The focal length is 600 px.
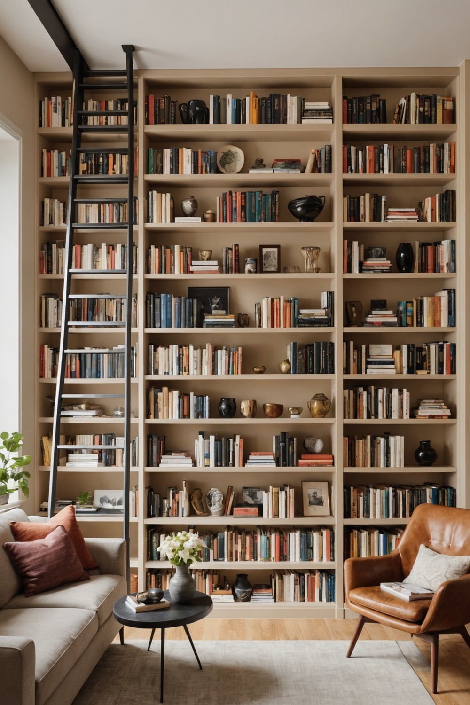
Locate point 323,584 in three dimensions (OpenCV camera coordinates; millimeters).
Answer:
(590, 1556, 4016)

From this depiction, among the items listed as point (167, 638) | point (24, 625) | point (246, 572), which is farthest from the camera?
point (246, 572)

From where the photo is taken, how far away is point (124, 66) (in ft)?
13.3

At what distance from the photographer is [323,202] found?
4137 millimetres

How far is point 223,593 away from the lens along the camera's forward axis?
4004 millimetres

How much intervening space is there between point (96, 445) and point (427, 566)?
2.13 meters

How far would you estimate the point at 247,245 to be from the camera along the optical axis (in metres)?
4.32

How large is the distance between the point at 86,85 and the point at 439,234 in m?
2.65

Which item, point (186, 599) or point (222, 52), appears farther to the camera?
point (222, 52)

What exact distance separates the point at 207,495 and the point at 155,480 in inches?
16.2

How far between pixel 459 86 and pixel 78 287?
2.97 metres

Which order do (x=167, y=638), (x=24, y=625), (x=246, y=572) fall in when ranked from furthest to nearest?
(x=246, y=572) → (x=167, y=638) → (x=24, y=625)

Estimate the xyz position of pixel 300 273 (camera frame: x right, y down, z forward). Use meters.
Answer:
(0.45, -0.55, 4.13)

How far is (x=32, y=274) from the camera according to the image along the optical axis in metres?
4.07

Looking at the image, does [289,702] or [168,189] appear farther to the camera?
[168,189]

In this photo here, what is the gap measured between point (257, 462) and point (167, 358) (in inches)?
36.8

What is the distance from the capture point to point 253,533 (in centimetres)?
411

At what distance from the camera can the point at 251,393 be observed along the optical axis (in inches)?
170

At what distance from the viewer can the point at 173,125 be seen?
160 inches

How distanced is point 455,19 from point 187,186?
1973 millimetres

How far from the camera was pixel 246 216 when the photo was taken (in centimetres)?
416

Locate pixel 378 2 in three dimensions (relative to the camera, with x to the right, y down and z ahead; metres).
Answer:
(0.79, -1.93, 3.30)

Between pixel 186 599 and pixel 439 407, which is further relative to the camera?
pixel 439 407
